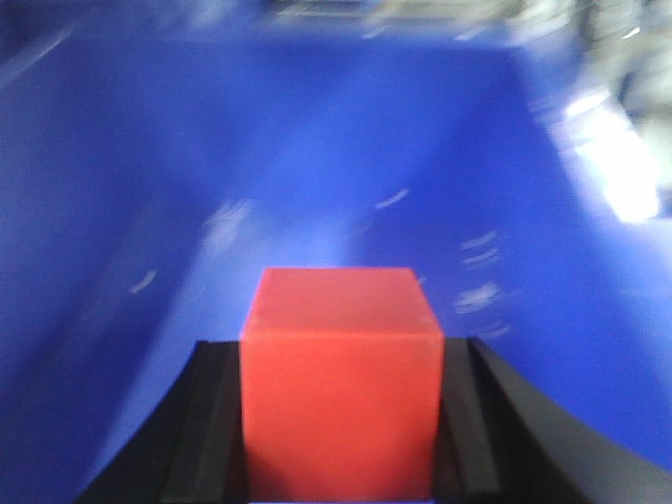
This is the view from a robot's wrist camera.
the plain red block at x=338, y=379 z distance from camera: 3 inches
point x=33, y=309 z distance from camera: 14 inches
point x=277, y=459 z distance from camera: 3 inches
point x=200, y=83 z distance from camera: 16 inches
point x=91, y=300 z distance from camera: 16 inches
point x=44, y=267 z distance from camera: 14 inches
